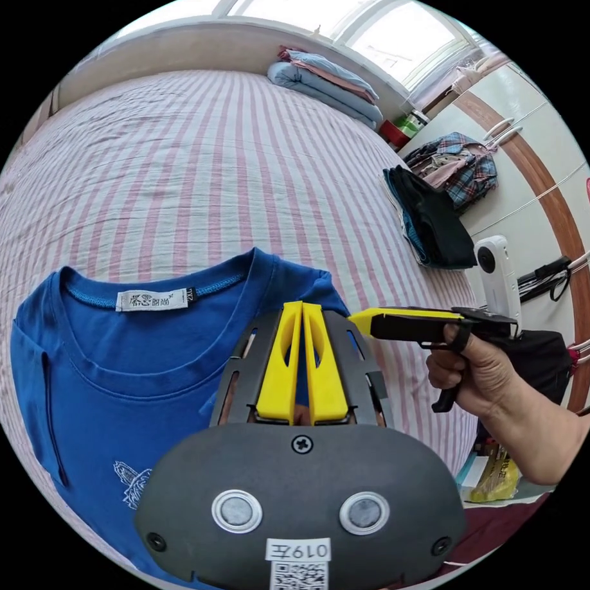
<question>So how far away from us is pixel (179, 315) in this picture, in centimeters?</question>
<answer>28.9</answer>
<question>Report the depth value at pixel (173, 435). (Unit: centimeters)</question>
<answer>21.1</answer>
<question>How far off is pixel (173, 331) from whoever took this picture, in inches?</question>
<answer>10.9</answer>
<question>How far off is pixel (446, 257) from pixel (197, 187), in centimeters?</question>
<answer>92.1</answer>
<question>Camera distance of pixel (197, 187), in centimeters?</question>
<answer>38.3</answer>
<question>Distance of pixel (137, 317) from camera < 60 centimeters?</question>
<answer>yes</answer>
